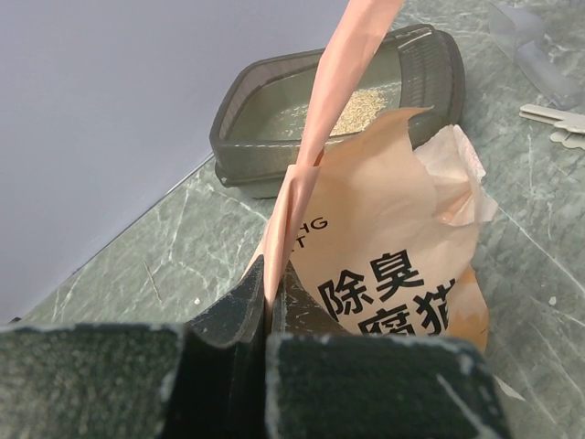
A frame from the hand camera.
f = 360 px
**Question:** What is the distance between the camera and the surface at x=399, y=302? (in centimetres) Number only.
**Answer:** 17.9

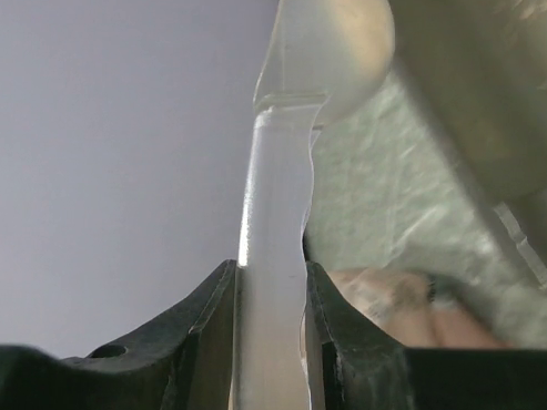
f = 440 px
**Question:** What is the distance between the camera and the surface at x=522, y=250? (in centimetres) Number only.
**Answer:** 20.2

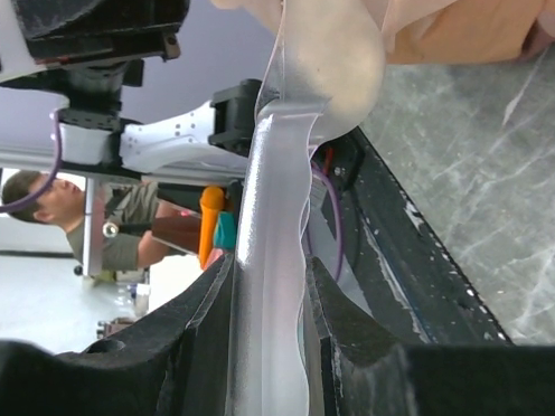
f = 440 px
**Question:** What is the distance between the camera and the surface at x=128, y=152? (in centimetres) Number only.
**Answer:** 62.6

